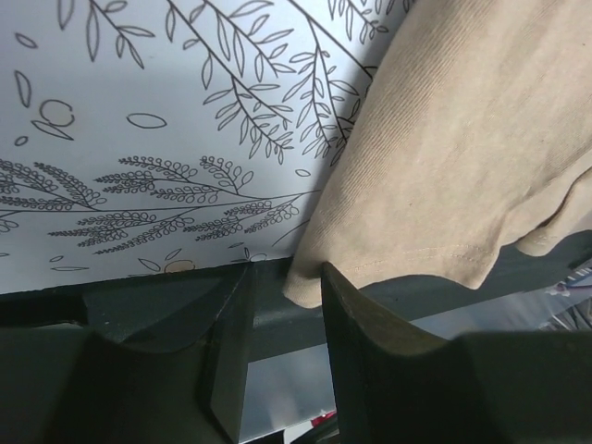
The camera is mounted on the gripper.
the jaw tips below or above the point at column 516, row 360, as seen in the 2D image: above
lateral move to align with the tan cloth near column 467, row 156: 6.4 centimeters to the right
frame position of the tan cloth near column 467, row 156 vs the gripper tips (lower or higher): higher
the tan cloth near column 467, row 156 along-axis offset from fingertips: 1.8 centimeters
